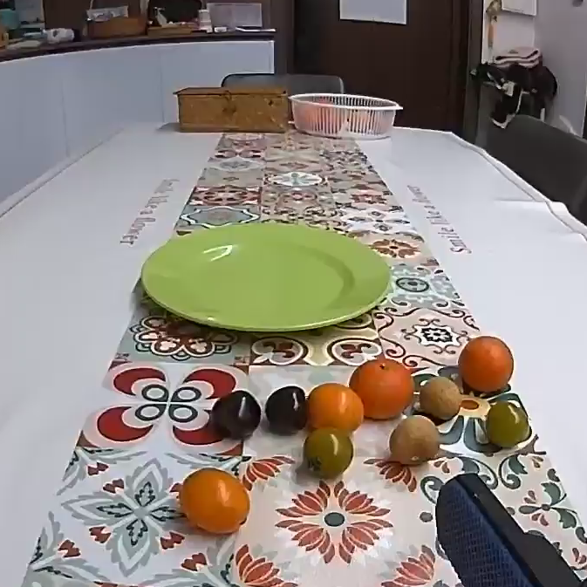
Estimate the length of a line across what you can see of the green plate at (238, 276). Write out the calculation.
Actual span ≈ 21.6 cm
Opposite edges: (141, 277), (389, 277)
Apparent span = 389 − 141 = 248 px
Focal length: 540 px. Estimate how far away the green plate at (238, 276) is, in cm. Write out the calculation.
Distance = focal length × actual span / apparent span = 540 × 21.6 / 248 = 47.0 cm
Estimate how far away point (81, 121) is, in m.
2.118
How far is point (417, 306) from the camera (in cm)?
44.3
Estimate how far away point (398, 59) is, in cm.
227.1
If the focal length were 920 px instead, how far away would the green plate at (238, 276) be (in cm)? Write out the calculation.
Distance = focal length × actual span / apparent span = 920 × 21.6 / 248 = 80.1 cm
